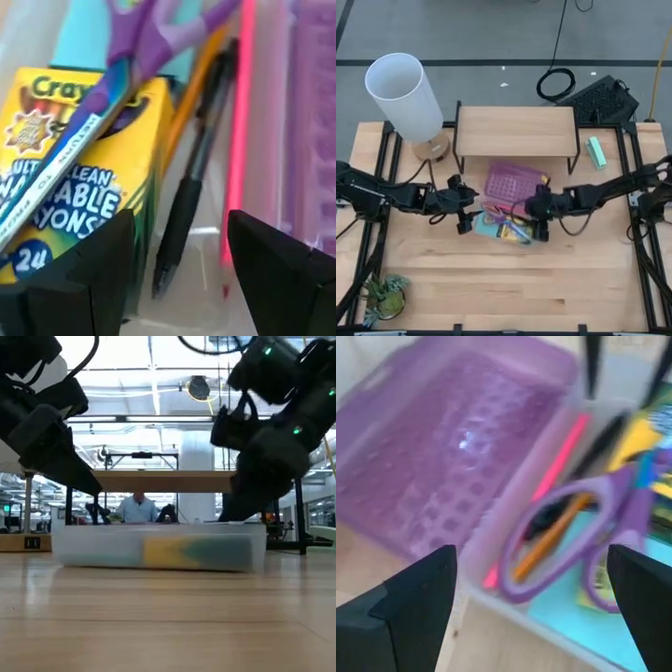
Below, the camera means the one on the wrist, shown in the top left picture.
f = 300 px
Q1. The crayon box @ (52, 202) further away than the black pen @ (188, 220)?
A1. No

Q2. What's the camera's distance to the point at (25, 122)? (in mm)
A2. 123 mm

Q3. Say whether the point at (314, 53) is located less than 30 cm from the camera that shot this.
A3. Yes

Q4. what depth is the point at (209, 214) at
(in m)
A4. 0.146 m

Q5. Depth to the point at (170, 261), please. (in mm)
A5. 136 mm

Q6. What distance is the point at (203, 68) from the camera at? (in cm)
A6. 16.5 cm

